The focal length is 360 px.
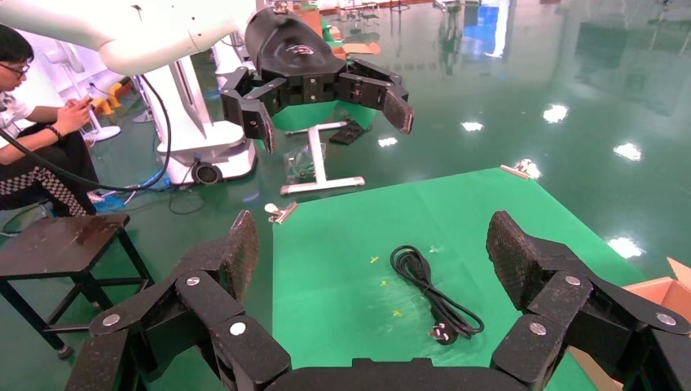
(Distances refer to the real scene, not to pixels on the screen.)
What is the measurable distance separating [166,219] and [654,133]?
2.963 m

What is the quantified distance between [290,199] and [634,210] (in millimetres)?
1766

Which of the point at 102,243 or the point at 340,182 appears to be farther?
the point at 340,182

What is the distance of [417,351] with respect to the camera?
482 mm

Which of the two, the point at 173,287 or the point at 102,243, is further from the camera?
the point at 102,243

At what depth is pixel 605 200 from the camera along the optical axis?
1.589 meters

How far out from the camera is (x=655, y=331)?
0.263 feet

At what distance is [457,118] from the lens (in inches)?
100.63

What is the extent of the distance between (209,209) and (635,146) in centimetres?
252.6

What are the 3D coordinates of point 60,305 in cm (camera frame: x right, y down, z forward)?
(-120.6, 44.8, 147.8)

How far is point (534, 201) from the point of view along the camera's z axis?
75.9cm

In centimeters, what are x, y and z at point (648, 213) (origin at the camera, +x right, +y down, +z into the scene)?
(128.3, 6.1, 150.2)

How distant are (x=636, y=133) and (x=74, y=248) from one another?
2842 millimetres

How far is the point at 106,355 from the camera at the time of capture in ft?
0.244

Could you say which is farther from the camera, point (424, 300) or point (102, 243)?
point (102, 243)

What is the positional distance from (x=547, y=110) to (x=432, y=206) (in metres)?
2.132

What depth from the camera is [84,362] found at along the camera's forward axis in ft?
0.239

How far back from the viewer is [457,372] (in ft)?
0.220

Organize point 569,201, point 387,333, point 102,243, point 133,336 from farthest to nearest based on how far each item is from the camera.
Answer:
point 569,201 → point 102,243 → point 387,333 → point 133,336

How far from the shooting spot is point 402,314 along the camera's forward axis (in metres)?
0.537

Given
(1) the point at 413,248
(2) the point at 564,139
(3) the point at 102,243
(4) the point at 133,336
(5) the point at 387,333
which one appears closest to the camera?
(4) the point at 133,336

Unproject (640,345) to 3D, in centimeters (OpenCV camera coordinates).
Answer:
(7.0, 3.5, 8.5)

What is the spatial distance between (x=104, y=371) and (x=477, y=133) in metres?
2.490
